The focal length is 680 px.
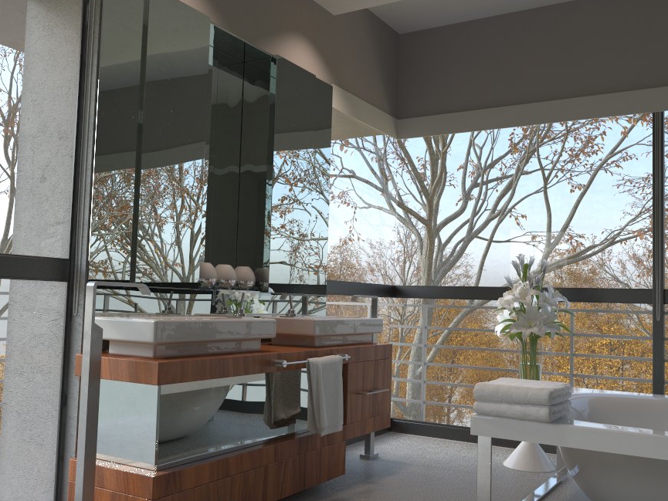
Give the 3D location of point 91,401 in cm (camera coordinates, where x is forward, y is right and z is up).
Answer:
(242, -85, -53)

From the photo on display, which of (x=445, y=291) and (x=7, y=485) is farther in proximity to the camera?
(x=7, y=485)

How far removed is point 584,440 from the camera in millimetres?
2528

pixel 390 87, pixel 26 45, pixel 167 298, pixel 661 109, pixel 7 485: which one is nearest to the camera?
pixel 167 298

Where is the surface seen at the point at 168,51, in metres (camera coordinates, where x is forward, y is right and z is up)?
(3.12, -0.75, 0.90)

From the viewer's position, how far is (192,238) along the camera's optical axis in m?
3.24

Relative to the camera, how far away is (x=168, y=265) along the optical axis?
3.10 m

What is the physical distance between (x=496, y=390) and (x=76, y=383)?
1664 millimetres

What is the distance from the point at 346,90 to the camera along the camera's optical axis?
14.9 ft

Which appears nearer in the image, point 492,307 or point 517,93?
point 517,93

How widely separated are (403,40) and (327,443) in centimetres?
319

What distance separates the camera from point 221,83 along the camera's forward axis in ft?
12.4

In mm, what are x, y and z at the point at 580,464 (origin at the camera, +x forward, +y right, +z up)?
(2828, 1026, -890)

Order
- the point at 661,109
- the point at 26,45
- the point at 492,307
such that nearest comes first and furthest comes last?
the point at 661,109
the point at 26,45
the point at 492,307

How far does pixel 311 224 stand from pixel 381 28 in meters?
1.74

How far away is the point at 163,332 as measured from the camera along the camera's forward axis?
2544mm

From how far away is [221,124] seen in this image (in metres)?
3.78

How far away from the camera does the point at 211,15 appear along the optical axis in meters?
3.42

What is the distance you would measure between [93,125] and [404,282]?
42.2 metres

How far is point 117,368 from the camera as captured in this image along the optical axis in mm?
2548

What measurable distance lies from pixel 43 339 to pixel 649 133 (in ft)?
19.0

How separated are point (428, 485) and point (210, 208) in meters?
1.87

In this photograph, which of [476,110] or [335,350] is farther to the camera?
[476,110]
